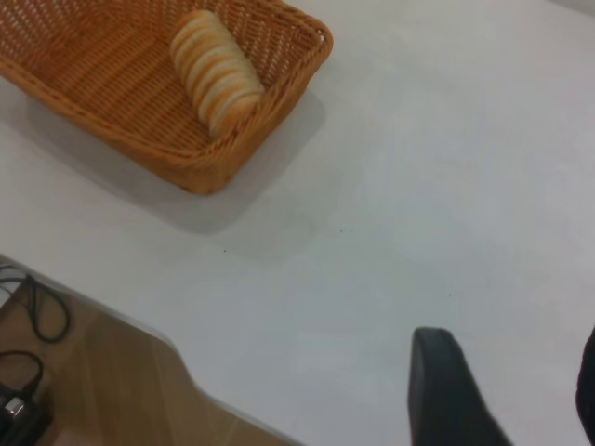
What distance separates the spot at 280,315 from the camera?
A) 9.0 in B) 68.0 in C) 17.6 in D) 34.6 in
C) 17.6 in
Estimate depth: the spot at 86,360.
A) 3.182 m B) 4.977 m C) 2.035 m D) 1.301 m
D) 1.301 m
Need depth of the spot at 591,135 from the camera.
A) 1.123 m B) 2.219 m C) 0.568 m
C) 0.568 m
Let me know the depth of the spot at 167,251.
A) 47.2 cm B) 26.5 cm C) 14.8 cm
A) 47.2 cm
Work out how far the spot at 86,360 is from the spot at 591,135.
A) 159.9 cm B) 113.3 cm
B) 113.3 cm
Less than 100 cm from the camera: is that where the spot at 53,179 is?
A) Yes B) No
A) Yes
